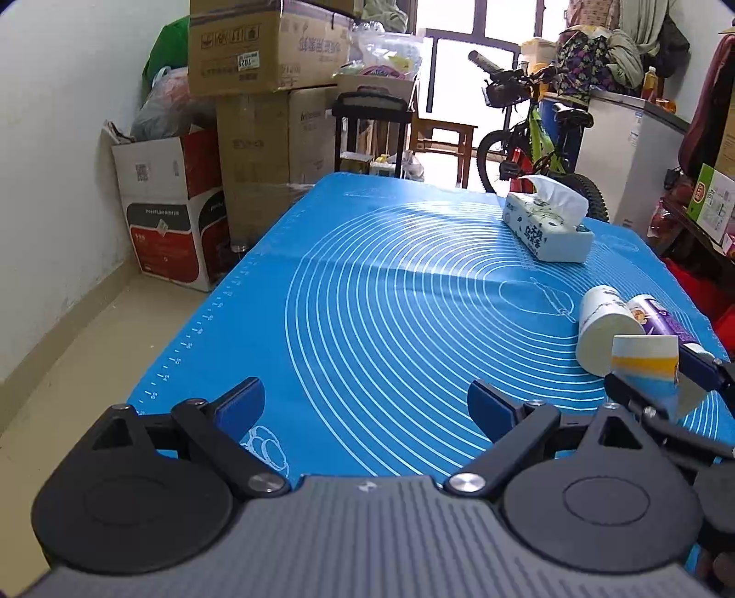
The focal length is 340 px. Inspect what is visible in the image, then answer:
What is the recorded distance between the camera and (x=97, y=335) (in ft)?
2.825

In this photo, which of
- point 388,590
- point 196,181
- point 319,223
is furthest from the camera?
point 196,181

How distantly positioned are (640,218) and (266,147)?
1502mm

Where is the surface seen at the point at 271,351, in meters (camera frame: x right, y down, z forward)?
(-0.079, 0.041, 0.273)

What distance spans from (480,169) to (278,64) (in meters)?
1.371

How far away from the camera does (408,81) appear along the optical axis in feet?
2.399

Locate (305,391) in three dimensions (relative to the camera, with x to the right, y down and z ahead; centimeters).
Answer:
(-4.6, 6.6, 24.4)

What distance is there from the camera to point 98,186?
0.817 meters

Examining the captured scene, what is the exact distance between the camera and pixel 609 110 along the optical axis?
1184 millimetres

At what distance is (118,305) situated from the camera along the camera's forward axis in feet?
3.206

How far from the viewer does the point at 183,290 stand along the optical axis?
1062mm

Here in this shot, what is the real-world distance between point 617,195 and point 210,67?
1.583 m

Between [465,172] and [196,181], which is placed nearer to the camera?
[196,181]

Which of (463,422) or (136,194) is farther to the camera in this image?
(136,194)

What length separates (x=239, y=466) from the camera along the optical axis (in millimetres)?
64

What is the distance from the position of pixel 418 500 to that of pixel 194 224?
1.041m

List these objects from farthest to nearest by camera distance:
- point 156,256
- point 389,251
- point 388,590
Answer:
1. point 156,256
2. point 389,251
3. point 388,590

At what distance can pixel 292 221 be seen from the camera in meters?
0.465

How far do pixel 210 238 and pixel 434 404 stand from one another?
96.1 cm

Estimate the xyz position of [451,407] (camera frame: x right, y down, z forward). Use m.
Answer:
(0.061, 0.078, 0.239)

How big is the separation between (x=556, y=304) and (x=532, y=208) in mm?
163

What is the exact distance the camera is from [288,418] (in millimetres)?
225

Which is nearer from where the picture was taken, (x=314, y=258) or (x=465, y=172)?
(x=314, y=258)
